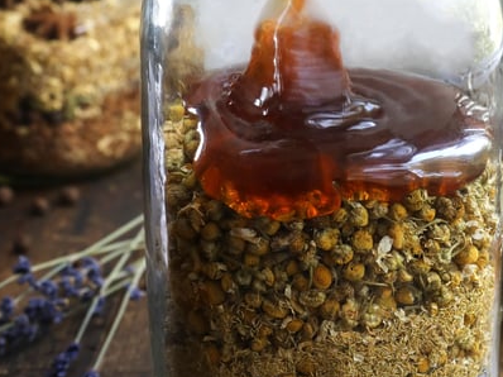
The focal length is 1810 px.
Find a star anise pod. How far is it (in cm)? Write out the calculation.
Pixel: (52, 24)
Edge pixels: (23, 20), (81, 29)
Span in pixels = √((81 - 23)² + (29 - 20)²) = 59 px
Actual span ≈ 2.2 cm
Depth = focal length × actual span / span in pixels = 1810 × 2.2 / 59 = 67.5 cm
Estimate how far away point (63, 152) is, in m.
0.696
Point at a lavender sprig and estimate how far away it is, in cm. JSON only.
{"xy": [95, 368], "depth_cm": 55.5}
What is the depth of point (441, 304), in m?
0.466
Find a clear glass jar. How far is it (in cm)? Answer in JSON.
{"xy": [325, 166], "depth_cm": 45.0}
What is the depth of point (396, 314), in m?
0.461
